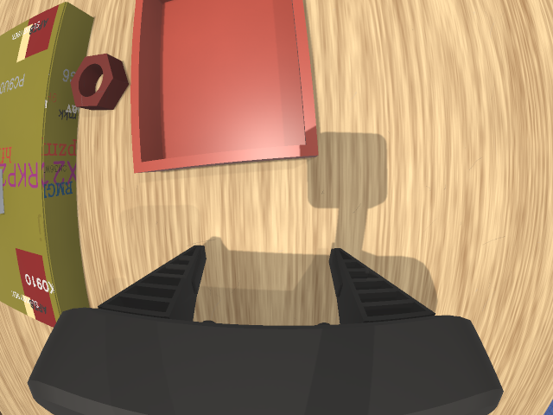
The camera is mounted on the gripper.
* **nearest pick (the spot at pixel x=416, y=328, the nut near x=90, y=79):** the spot at pixel x=416, y=328
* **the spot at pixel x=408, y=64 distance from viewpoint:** 13 cm
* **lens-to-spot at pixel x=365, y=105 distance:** 14 cm
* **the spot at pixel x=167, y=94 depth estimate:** 14 cm
